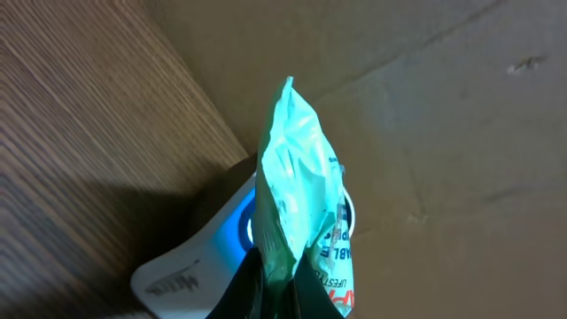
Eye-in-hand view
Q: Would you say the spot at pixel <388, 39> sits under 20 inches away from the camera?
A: yes
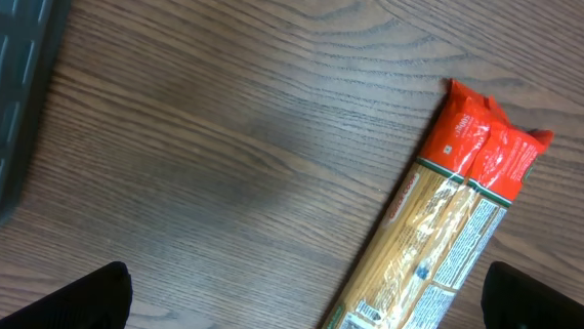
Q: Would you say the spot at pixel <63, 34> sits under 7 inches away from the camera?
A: no
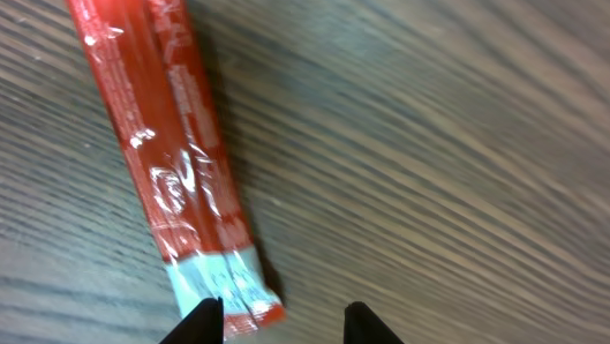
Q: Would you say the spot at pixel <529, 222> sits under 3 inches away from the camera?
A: no
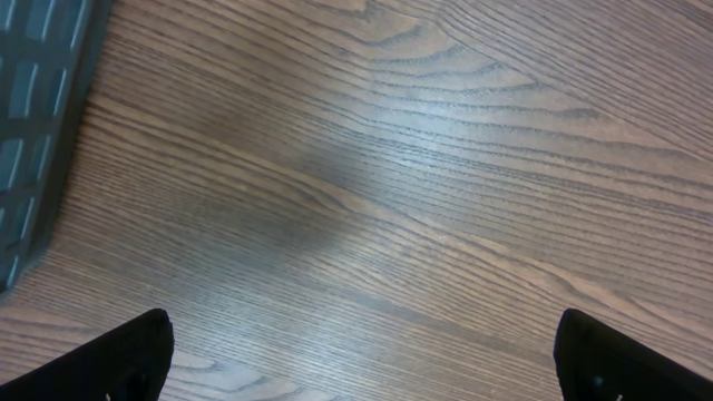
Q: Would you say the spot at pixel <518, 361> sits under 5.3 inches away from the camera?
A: no
